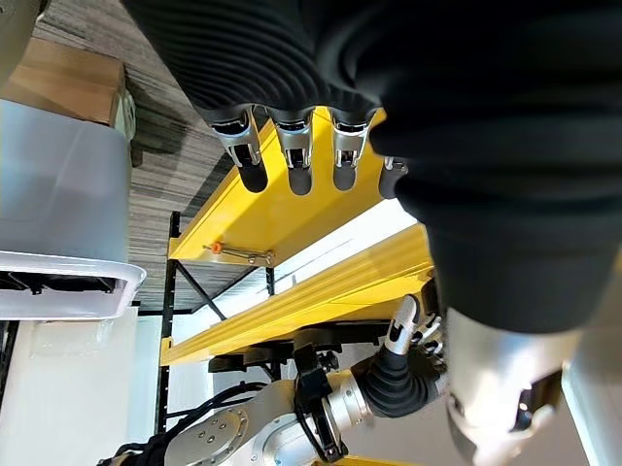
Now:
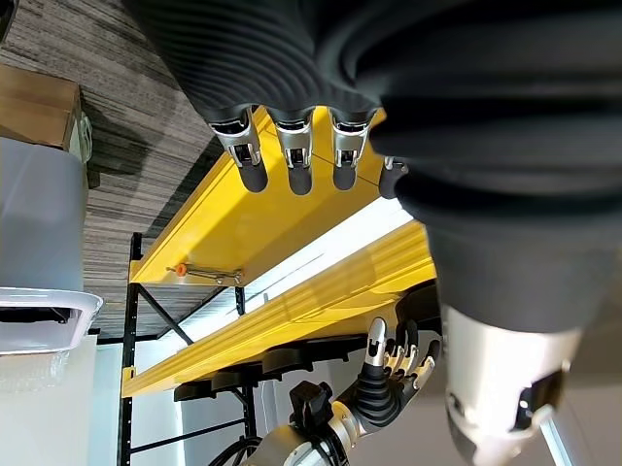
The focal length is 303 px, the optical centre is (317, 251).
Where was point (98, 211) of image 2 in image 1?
[141, 189]
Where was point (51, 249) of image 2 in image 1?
[99, 222]
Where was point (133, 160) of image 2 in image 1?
[173, 139]
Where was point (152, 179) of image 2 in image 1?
[190, 158]
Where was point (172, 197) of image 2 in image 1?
[209, 177]
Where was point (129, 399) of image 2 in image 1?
[167, 367]
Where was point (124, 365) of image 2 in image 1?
[163, 336]
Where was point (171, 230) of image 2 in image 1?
[207, 210]
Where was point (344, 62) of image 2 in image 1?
on the gripper
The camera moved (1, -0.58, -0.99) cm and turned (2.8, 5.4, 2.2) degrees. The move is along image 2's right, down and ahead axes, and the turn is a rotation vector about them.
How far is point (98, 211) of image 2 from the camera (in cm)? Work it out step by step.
In image 1: (141, 189)
Lens distortion: small
Corrected for the turn = (141, 189) rotated by (-2.8, -5.4, -2.2) degrees = (100, 209)
Shift in x = 100 - 98 = 2 px, too small to triangulate
Depth by eye: about 97.3 cm
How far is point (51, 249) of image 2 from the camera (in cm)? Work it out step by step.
In image 1: (99, 222)
Lens distortion: small
Corrected for the turn = (99, 222) rotated by (-2.8, -5.4, -2.2) degrees = (52, 245)
Shift in y = 245 - 249 = -4 px, too small to triangulate
Depth by eye: about 45.4 cm
